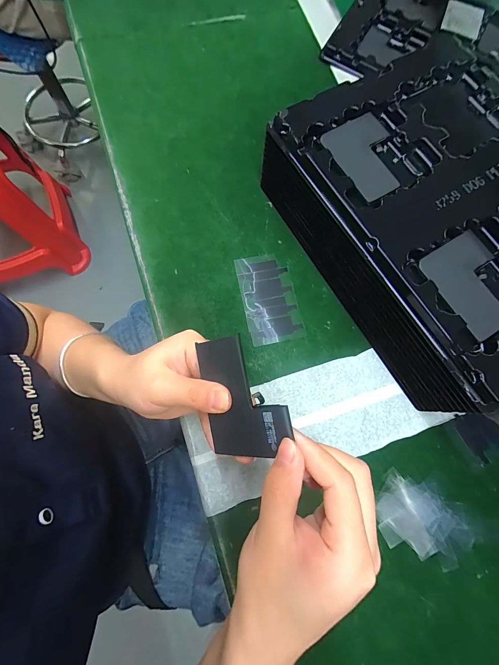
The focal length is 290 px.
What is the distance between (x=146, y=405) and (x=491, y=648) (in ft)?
1.117

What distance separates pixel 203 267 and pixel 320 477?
22.6cm

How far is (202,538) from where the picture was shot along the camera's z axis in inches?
17.09

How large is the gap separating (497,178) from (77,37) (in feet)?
1.647

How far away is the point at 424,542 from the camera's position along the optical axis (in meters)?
0.250

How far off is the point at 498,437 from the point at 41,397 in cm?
41.9

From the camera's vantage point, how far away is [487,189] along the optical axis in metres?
0.237

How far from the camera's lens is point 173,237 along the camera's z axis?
31.3cm

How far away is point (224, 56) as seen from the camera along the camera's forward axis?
0.382 m

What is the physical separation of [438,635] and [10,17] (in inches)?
52.07

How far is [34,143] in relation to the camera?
3.783 ft

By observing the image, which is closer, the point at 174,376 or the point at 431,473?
the point at 174,376

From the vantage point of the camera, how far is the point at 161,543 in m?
0.423

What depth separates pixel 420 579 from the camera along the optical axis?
0.242 metres

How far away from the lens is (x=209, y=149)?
0.343m

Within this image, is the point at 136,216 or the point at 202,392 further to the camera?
the point at 136,216

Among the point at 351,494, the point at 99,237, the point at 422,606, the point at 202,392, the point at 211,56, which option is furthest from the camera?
the point at 99,237

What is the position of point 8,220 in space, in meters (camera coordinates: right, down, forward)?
(-0.661, -0.308, 0.811)

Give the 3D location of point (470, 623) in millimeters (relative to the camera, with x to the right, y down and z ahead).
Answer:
(184, 243, 235)

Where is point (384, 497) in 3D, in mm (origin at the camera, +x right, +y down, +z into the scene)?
(122, 149, 258)

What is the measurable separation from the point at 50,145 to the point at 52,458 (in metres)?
1.347

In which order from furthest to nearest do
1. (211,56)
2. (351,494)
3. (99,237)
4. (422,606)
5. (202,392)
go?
(99,237) > (211,56) > (422,606) > (202,392) > (351,494)

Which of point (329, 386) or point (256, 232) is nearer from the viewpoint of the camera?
point (329, 386)
